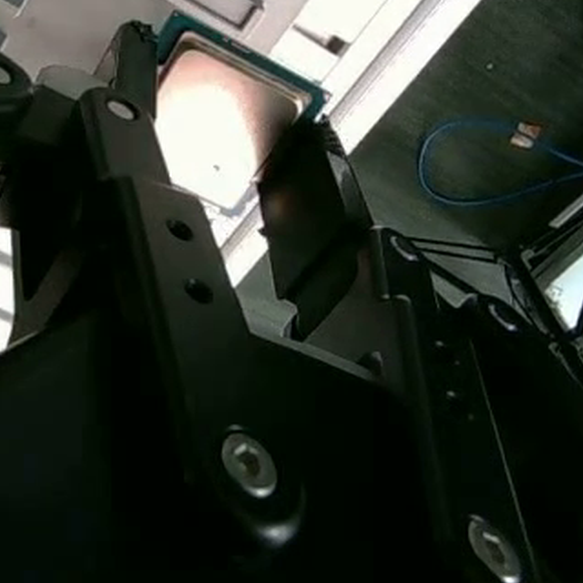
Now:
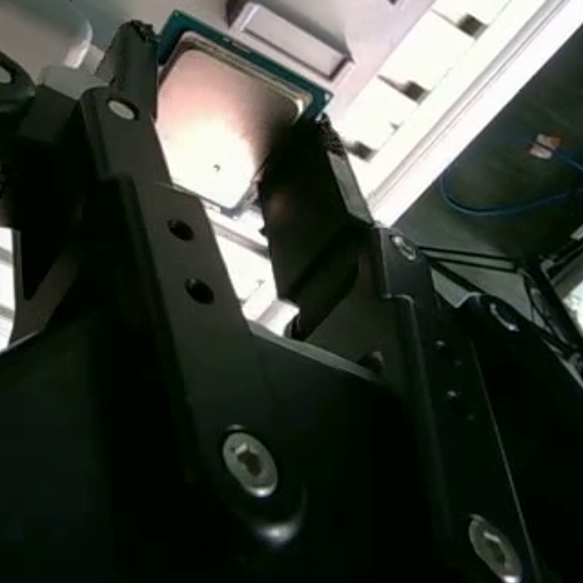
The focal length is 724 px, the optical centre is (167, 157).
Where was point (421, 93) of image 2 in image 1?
[343, 47]
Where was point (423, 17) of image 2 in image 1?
out of view
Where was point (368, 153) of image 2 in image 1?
hidden
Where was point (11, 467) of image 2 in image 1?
on the gripper
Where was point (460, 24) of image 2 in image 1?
out of view
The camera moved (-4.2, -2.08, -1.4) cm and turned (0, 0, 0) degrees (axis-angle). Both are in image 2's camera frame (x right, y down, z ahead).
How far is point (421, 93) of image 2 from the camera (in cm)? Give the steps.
Match in image 1: (343, 47)
Lens distortion: small
With the camera's turn undone = (343, 47) rotated by (0, 0, 0) degrees = (343, 47)
Shift in x = 343 - 421 = -78 px
Pixels from centre = 343 - 167 = 176 px
Depth = (focal length * move right - pixels from centre * move ahead) / shift = (724 * (-4.2) - 176 * (-1.4)) / (-78) = (-3040.8 - (-246.4)) / (-78) = -2794.4 / (-78) = 35.8 cm
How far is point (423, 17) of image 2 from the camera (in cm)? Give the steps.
Match in image 1: out of view, so can't triangulate
Depth ≈ 32.9 cm
